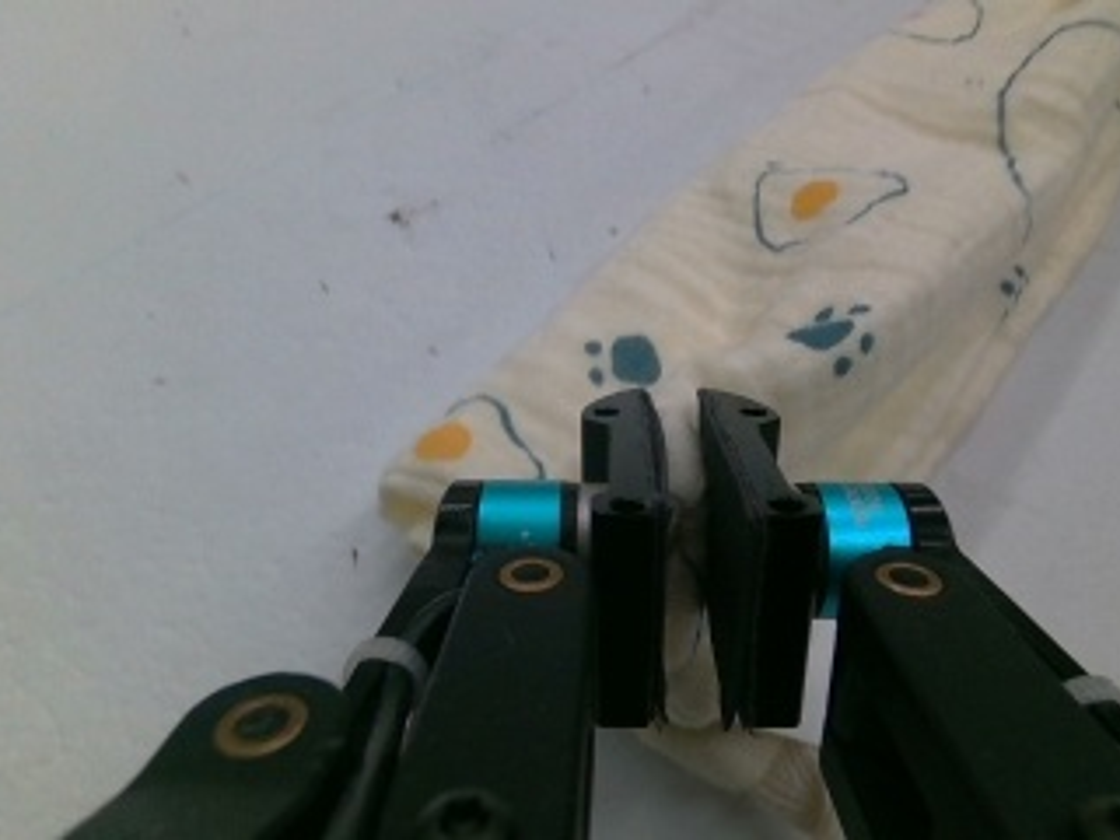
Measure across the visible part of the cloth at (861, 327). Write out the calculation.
Actual size ~ 8.0 cm
Edges: (714, 168), (958, 432)
Apparent size = sqrt((958 - 714)**2 + (432 - 168)**2) = 359 px
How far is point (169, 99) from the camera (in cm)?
21.0
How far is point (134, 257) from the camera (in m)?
0.17
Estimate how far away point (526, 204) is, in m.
0.19
